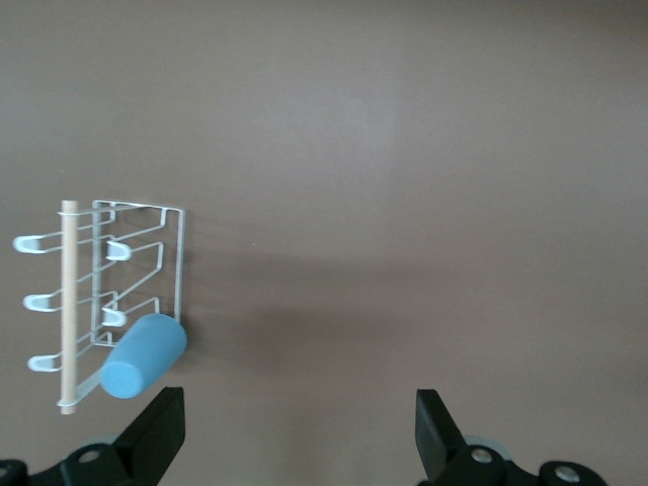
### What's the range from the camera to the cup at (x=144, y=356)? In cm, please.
48.4cm

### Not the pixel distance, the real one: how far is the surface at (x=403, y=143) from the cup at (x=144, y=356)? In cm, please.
45.4cm

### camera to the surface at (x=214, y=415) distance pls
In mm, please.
646mm

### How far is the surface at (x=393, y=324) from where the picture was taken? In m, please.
0.619m

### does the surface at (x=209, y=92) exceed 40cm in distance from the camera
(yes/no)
yes

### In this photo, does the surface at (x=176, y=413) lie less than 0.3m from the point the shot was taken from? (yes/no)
yes

